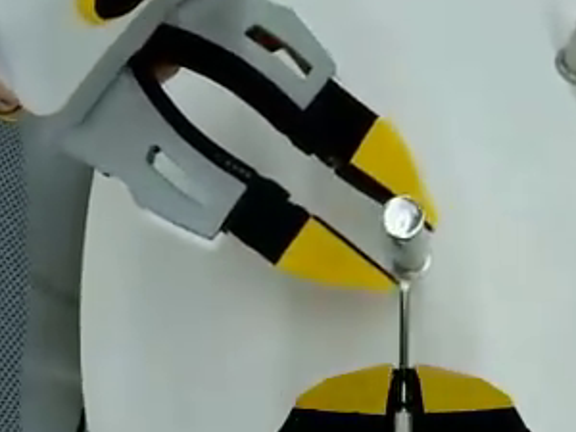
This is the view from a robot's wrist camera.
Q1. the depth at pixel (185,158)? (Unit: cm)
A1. 12.6 centimetres

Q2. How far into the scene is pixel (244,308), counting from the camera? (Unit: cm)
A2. 19.2 centimetres

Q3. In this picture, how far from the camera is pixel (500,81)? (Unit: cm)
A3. 19.0 centimetres

